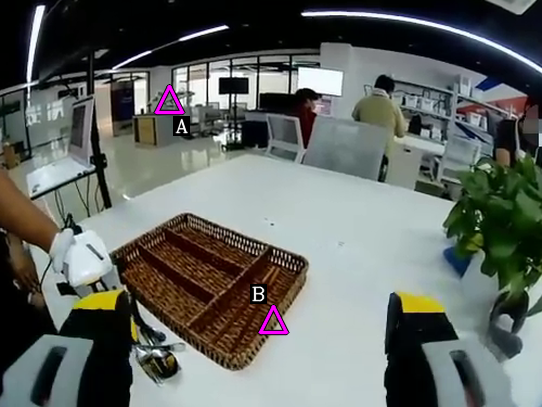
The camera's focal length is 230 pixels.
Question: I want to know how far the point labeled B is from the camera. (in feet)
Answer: 1.1

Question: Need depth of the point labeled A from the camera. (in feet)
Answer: 16.1

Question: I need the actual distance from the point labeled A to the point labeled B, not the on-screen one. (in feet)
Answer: 19.5

